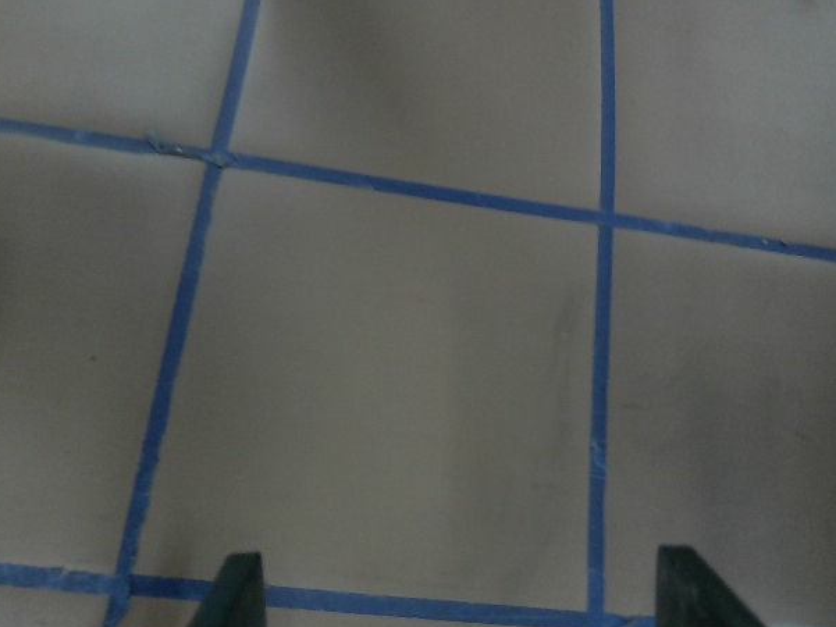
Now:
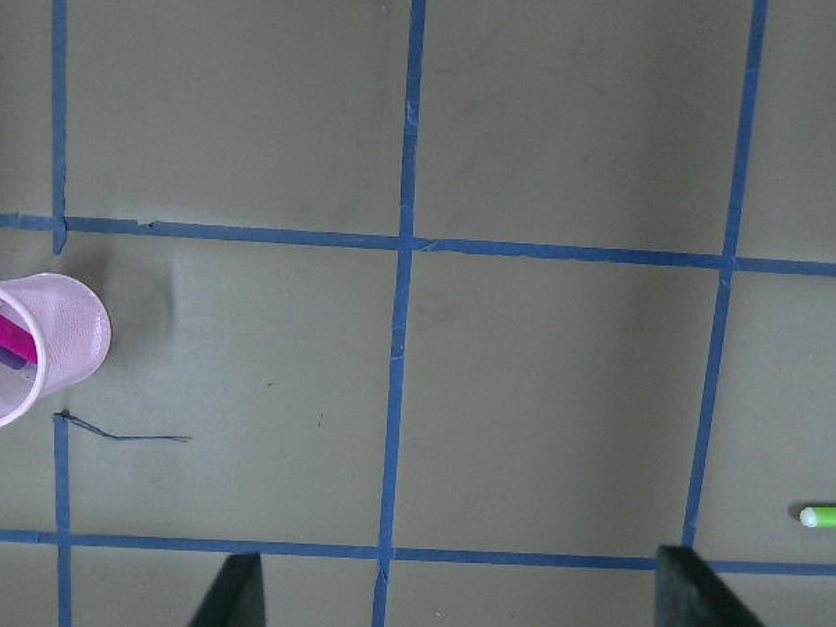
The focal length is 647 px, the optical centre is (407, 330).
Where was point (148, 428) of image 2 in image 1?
out of view
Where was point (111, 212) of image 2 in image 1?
[204, 567]
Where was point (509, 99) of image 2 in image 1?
[708, 442]
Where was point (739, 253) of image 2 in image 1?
out of view
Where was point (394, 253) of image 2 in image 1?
out of view
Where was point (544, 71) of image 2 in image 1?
[741, 412]
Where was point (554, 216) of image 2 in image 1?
[773, 587]
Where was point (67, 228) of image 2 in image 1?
[135, 590]
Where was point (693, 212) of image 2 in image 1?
out of view
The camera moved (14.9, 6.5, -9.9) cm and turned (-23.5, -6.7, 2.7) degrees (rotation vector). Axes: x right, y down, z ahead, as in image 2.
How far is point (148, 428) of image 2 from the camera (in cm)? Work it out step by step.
Match in image 1: out of view, so can't triangulate
Depth ≈ 48.1 cm
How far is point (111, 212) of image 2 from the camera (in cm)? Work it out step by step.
Match in image 1: (204, 567)
Lens distortion: small
Without the rotation = (204, 567) rotated by (23.5, 6.7, -2.7) degrees = (299, 296)
Parallax in x = 299 - 111 = 188 px
Pixels from centre = 299 - 407 = -108 px
Depth = (focal length * move right - pixels from centre * move ahead) / parallax = (647 * 14.9 - (-108) * (-9.9)) / 188 = (9640.3 - 1069.2) / 188 = 8571.1 / 188 = 45.6 cm
